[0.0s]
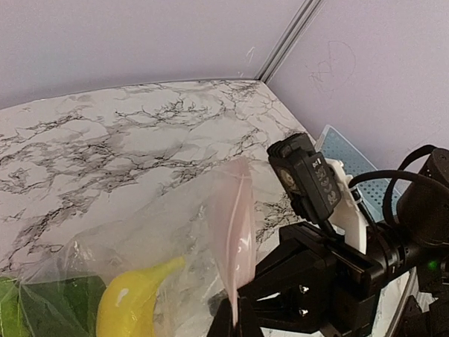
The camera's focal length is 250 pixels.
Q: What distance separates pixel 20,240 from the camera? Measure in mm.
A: 229 mm.
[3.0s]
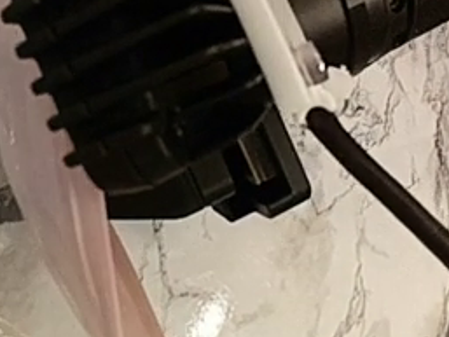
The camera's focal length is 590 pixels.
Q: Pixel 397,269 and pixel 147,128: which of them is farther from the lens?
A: Pixel 397,269.
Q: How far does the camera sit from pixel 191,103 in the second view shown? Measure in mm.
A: 136 mm.
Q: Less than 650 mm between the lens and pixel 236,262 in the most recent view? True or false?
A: True.
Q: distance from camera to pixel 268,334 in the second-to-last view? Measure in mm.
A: 287 mm.
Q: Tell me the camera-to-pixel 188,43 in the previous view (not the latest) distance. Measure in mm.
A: 498 mm.
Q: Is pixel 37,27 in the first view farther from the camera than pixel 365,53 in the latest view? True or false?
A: True.
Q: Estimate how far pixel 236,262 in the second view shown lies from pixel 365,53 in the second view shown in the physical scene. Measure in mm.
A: 137 mm.
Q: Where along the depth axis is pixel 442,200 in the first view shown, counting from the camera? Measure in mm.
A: 124 mm.
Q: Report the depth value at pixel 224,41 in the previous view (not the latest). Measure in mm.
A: 552 mm.
